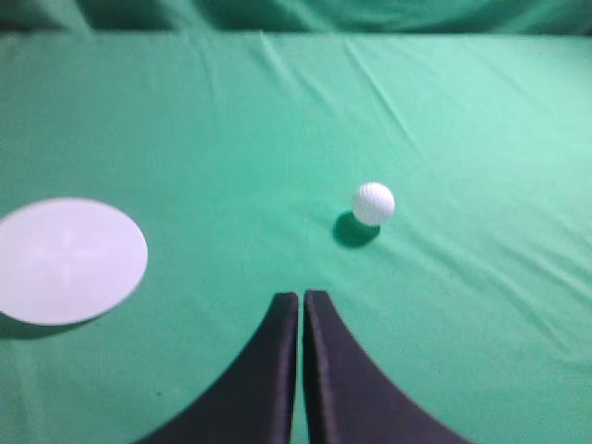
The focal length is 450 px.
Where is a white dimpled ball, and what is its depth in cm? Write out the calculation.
Location: (373, 203)
Edge pixels: (357, 219), (388, 188)
Span in the image = √((388 - 357)² + (219 - 188)²) = 44 px
True span ≈ 4.0 cm
Depth = focal length × true span / span in the image = 450 × 4.0 / 44 = 40.9 cm
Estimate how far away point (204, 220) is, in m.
0.410
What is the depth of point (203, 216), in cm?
41.3
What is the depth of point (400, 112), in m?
0.584
